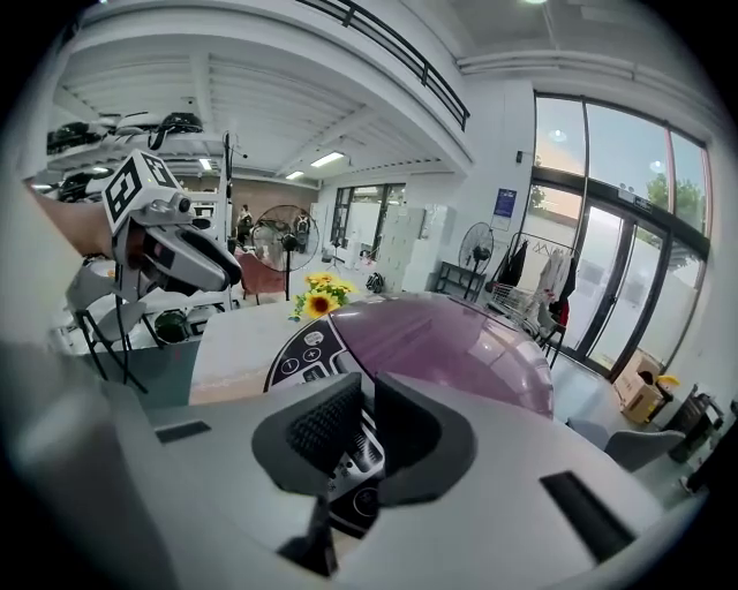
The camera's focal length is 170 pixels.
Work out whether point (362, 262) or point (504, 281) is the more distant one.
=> point (362, 262)
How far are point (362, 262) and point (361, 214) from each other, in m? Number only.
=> 1.50
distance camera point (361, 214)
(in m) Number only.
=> 4.91
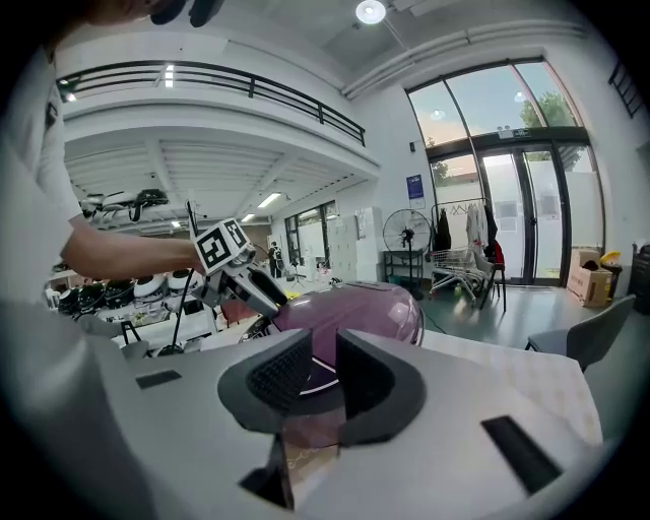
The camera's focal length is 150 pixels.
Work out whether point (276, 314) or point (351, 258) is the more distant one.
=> point (351, 258)
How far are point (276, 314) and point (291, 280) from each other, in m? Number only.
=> 5.54
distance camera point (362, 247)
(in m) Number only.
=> 3.23
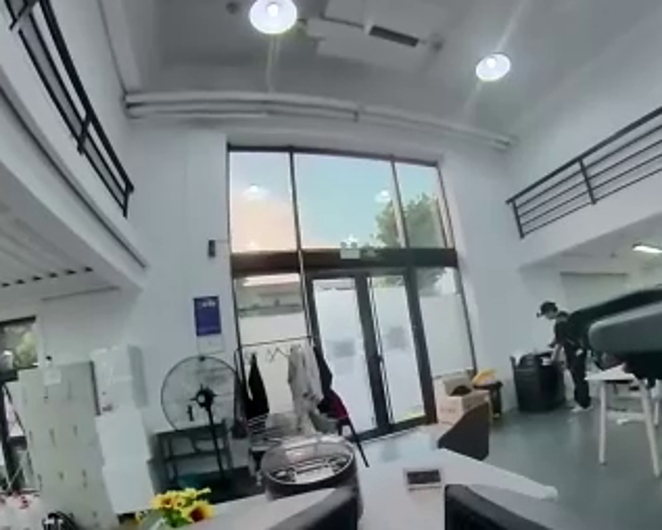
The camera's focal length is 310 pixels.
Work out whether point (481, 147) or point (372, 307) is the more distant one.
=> point (481, 147)
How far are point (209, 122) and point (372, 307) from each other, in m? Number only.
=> 3.62
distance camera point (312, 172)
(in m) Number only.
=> 5.05
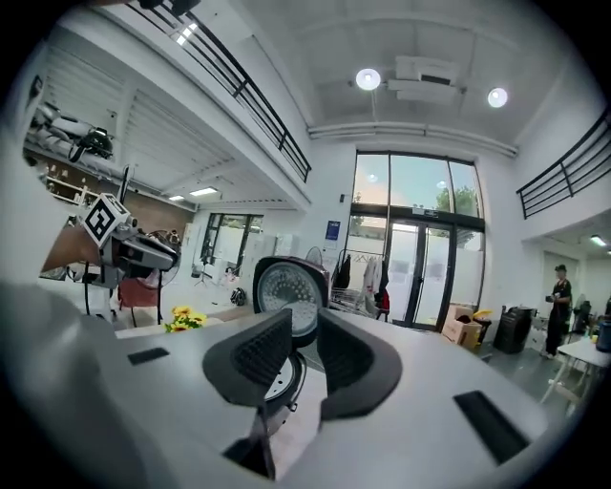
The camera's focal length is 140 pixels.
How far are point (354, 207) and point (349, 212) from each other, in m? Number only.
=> 0.26
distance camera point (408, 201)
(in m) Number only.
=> 3.06
